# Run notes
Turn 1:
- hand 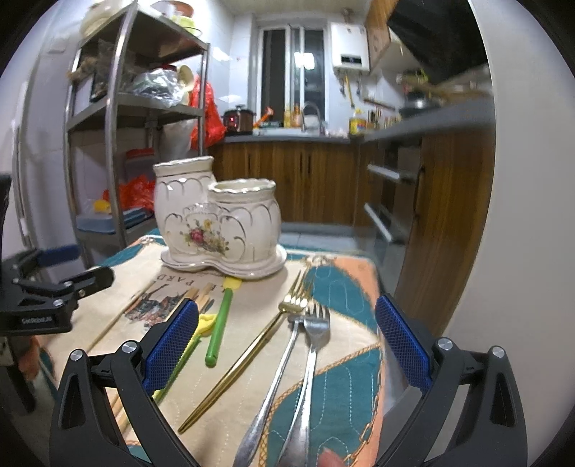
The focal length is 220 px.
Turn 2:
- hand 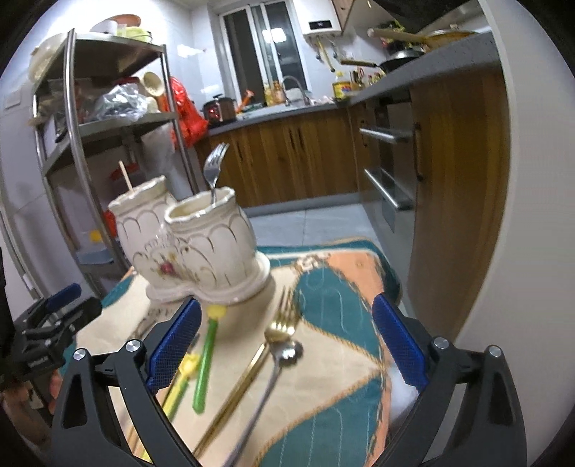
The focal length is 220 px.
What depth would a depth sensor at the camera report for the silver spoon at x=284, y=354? 0.174m.
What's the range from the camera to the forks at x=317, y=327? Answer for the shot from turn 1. 0.195m.
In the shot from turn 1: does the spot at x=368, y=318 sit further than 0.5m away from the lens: No.
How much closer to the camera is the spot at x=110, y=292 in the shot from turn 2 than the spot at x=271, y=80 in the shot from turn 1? 1.635m.
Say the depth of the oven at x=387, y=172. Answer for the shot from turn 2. 0.773m.
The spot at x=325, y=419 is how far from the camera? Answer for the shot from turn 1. 0.110m.
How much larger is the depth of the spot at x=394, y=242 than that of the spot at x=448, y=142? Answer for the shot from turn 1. 0.320m.
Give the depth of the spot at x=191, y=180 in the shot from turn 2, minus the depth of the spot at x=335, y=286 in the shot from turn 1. 0.683m.
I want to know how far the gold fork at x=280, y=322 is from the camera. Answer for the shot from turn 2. 0.208m.
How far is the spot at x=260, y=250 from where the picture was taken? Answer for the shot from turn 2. 0.333m.
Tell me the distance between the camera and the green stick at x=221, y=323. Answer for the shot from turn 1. 0.195m.
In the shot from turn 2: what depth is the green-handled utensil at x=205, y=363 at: 0.171m.
